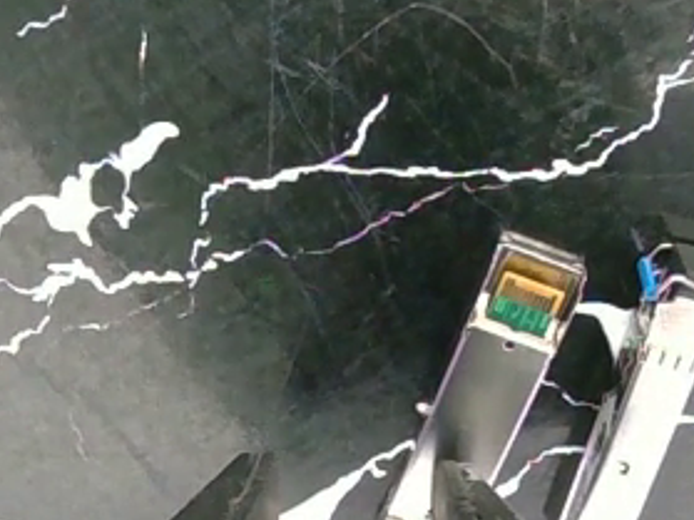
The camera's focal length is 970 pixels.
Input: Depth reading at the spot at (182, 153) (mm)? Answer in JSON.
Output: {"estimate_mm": 147}
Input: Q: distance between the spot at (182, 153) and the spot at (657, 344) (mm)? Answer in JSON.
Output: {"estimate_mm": 74}
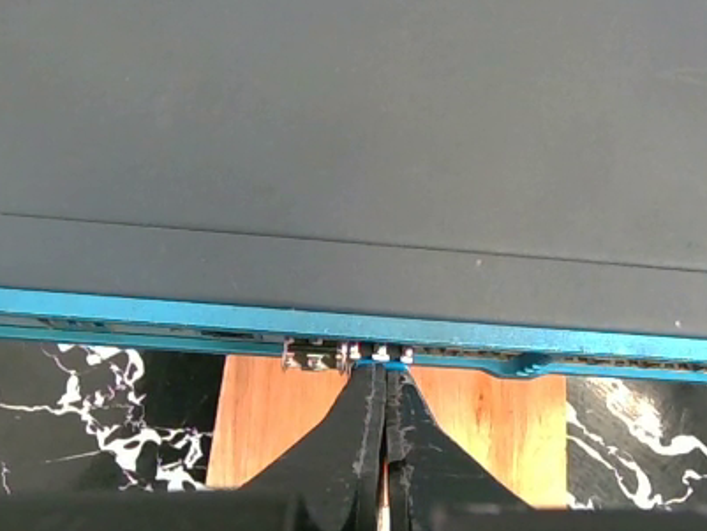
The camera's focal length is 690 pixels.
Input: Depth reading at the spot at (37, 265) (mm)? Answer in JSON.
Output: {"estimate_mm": 141}
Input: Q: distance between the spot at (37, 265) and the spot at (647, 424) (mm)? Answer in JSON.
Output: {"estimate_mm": 424}
